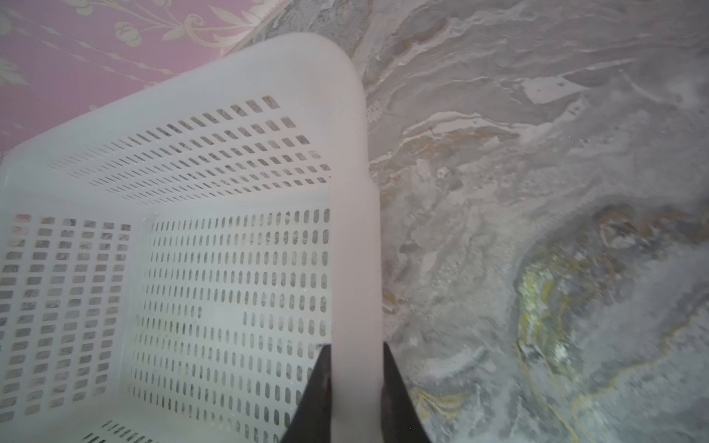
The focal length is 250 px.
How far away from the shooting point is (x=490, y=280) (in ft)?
0.553

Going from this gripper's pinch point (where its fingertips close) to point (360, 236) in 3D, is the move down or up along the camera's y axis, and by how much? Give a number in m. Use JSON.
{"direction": "up", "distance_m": 0.044}

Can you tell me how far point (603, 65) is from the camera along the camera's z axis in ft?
0.550

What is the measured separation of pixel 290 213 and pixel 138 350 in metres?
0.233

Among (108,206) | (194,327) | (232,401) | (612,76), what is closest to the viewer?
(612,76)

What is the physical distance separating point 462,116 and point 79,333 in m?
0.409

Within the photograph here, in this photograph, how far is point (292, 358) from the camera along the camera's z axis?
0.201 m

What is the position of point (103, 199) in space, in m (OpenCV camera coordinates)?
(-0.275, -0.016, 0.269)

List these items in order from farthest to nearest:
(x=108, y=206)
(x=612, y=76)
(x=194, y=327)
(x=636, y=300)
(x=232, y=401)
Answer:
1. (x=108, y=206)
2. (x=194, y=327)
3. (x=232, y=401)
4. (x=612, y=76)
5. (x=636, y=300)

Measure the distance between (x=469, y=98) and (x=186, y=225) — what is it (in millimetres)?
304

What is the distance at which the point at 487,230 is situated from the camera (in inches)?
6.86

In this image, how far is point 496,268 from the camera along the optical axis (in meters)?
0.168

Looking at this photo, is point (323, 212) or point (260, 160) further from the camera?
point (323, 212)

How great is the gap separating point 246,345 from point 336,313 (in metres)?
0.183

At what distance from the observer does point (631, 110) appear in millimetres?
158

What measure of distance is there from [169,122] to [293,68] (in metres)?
0.104

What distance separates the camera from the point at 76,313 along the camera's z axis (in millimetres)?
248

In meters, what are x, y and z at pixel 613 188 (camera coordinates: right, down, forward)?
(0.160, -0.016, 0.154)

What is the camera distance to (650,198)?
14.8 centimetres

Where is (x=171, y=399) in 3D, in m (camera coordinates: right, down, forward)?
(-0.184, 0.171, 0.247)

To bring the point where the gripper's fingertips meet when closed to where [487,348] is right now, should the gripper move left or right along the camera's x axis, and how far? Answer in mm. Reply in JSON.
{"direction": "right", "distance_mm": 86}

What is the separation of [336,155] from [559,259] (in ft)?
0.521

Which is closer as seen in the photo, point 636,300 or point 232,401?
point 636,300

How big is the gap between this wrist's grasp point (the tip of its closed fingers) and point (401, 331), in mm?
98

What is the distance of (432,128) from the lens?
0.201m

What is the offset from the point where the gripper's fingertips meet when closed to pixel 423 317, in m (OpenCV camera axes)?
(0.049, 0.018, 0.084)

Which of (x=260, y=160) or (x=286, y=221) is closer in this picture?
(x=260, y=160)
